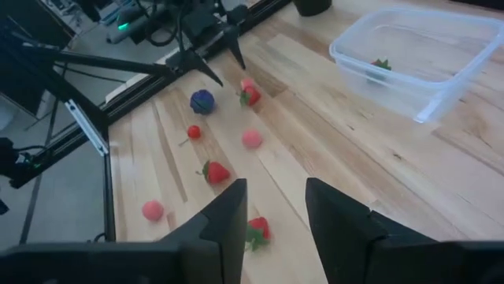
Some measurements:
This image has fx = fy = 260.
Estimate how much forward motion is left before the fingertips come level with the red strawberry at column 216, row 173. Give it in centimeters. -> 26 cm
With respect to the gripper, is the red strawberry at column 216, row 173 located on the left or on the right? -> left
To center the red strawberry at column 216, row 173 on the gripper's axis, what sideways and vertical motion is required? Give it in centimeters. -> 7 cm to the left, 13 cm down
